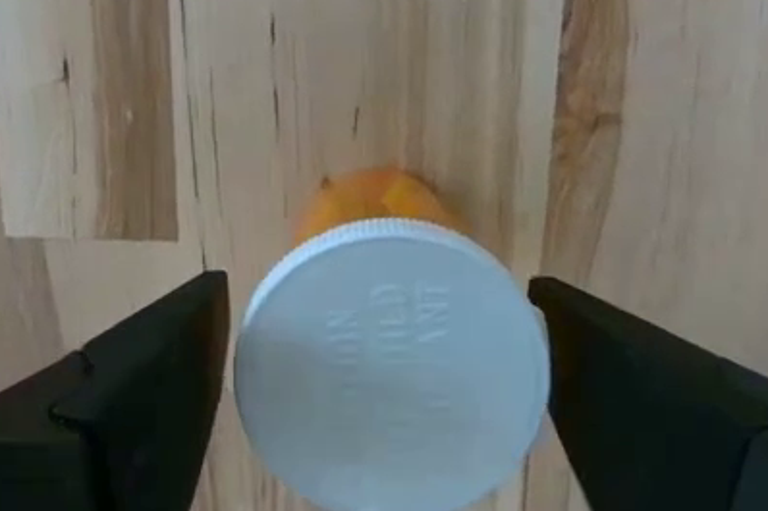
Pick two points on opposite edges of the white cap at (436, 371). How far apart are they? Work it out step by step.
Real span ≈ 4.4 cm
Edge pixels: (236, 371), (547, 371)
Apparent span = 547 − 236 = 311 px
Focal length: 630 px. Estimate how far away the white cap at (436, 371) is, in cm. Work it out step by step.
Distance = focal length × real span ÷ apparent span = 630 × 4.4 ÷ 311 = 8.9 cm
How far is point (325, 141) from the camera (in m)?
0.147
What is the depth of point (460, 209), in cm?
14.9
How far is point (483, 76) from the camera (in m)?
0.142
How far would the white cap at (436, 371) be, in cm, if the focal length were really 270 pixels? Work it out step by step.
Distance = focal length × real span ÷ apparent span = 270 × 4.4 ÷ 311 = 3.8 cm
